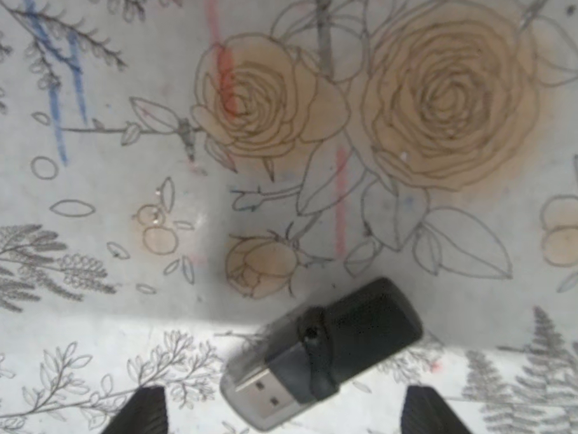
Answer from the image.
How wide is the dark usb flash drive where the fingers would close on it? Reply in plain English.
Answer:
About 0.020 metres.
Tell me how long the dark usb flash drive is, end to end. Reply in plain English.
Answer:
Roughly 0.054 metres at its longest.
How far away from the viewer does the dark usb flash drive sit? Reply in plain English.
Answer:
0.105 metres or so.
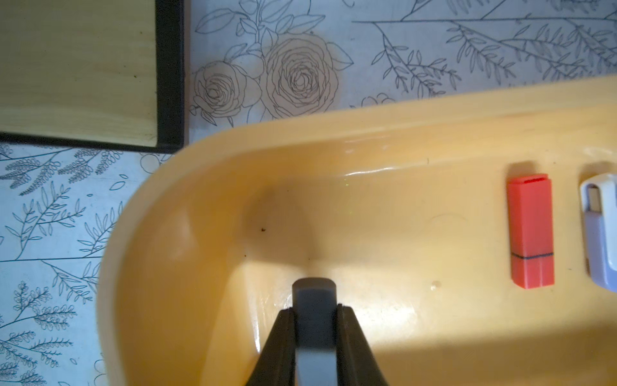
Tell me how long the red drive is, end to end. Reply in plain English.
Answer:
Roughly 0.055 metres at its longest.
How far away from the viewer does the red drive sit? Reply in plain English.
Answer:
0.105 metres or so.
